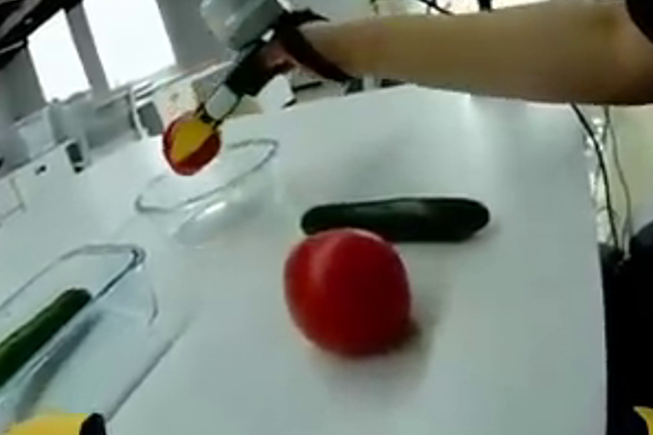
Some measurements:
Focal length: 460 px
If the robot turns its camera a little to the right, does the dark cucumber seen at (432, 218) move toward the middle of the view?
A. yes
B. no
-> A
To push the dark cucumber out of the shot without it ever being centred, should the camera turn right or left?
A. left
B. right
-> A
